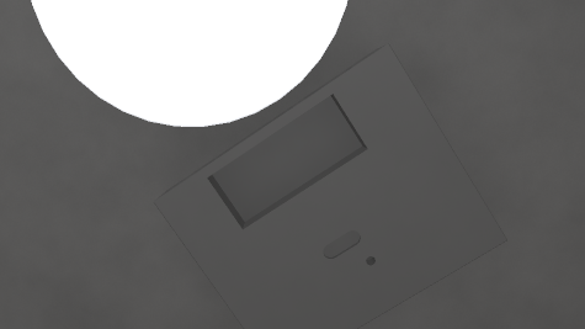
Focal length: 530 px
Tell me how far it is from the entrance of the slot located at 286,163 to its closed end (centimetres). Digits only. 2
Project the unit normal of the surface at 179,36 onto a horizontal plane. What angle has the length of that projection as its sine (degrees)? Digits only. 0
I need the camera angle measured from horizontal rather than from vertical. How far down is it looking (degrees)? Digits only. 83
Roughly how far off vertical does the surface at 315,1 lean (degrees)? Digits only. 63
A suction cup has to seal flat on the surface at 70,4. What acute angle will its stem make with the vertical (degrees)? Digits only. 27
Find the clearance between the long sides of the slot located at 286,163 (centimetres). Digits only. 4
